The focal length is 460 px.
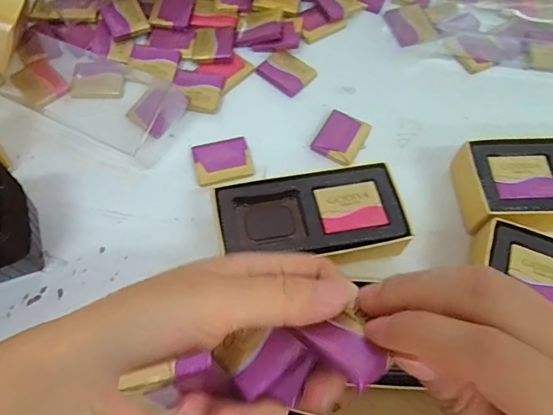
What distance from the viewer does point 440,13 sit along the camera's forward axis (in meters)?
0.402

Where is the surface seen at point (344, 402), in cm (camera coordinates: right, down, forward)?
(3.8, 11.1, 26.0)

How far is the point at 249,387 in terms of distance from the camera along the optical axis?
0.173 m

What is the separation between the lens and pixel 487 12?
40.4 centimetres

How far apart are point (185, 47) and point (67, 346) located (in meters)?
0.271

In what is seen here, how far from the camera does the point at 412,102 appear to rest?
0.361 meters

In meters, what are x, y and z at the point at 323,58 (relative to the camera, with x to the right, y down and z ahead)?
(0.038, -0.122, 0.376)

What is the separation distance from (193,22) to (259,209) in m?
0.193

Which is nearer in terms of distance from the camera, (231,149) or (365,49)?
(231,149)

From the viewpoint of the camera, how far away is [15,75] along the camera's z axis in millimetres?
351

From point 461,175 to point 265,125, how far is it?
0.142 m

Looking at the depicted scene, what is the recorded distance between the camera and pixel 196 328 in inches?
6.20

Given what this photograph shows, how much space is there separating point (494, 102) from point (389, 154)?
102 mm

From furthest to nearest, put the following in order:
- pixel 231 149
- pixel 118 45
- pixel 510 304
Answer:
pixel 118 45 → pixel 231 149 → pixel 510 304

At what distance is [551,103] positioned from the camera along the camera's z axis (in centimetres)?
37.0

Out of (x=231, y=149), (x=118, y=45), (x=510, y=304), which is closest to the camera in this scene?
(x=510, y=304)

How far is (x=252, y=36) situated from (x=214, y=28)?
32 millimetres

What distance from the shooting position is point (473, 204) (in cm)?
29.7

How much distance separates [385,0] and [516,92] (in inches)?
5.37

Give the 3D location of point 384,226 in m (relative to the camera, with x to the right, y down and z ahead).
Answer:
(0.065, 0.011, 0.278)

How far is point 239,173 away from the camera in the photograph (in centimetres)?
31.9

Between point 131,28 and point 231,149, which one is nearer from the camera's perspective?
point 231,149

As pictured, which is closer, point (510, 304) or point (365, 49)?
point (510, 304)
